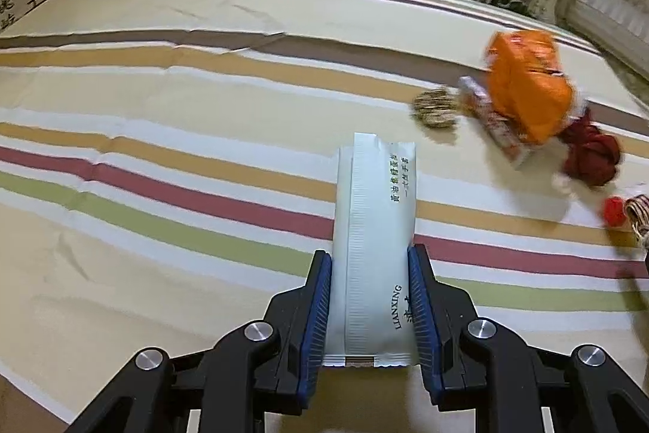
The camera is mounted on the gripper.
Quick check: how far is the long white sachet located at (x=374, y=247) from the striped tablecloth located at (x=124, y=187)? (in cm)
It's about 13.4 cm.
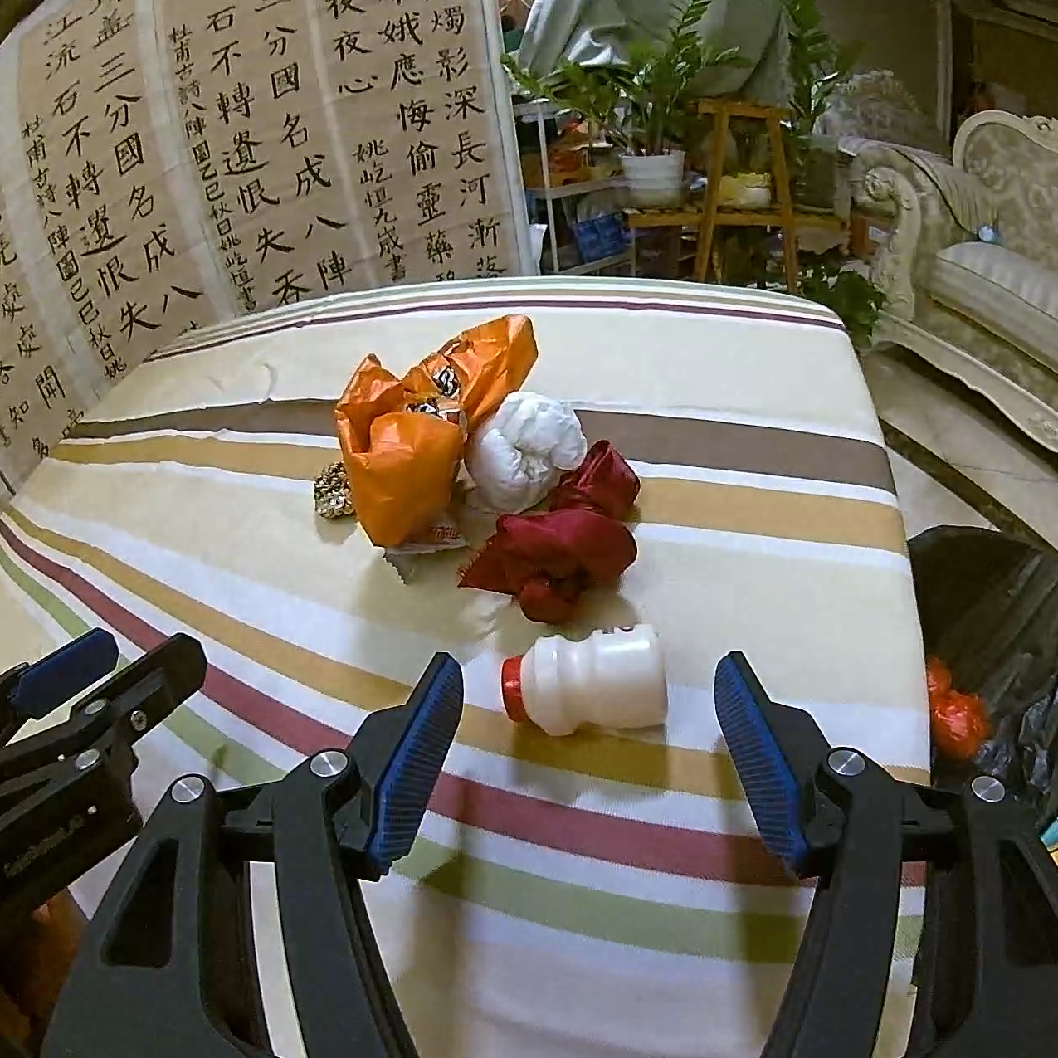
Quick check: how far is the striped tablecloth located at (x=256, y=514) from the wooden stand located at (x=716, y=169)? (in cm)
It's about 112.8 cm.
